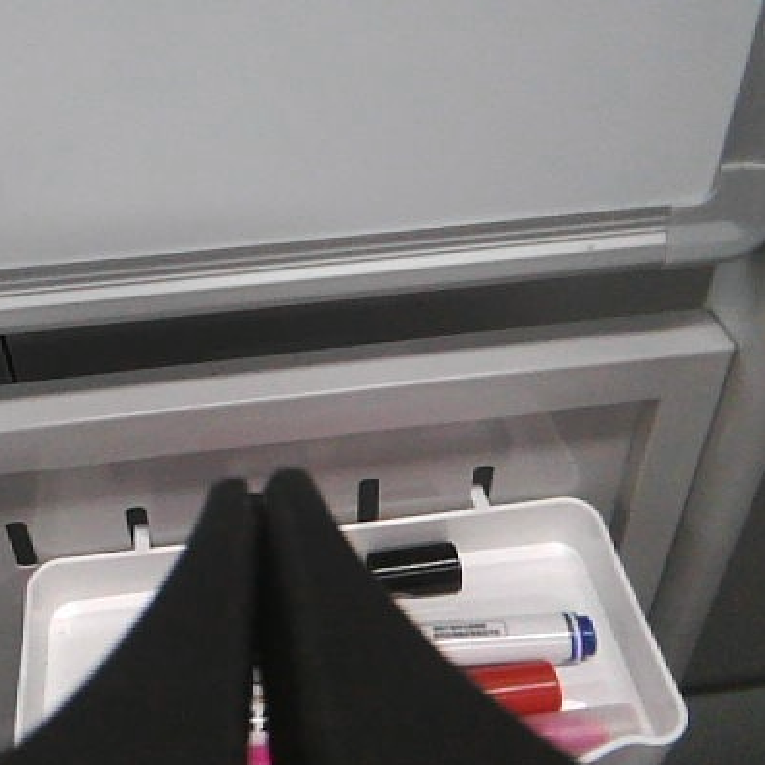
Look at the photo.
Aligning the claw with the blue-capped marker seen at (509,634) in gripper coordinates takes 0.080 metres right and 0.142 metres down.
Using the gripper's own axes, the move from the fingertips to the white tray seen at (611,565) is 0.117 metres right, 0.127 metres down and 0.165 metres forward.
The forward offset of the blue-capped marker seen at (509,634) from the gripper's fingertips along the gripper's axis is 0.149 metres.
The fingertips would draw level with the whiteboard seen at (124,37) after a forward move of 0.123 metres.
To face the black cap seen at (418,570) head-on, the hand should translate 0.055 metres right and 0.138 metres down.
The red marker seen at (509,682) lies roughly 0.214 metres from the fingertips.
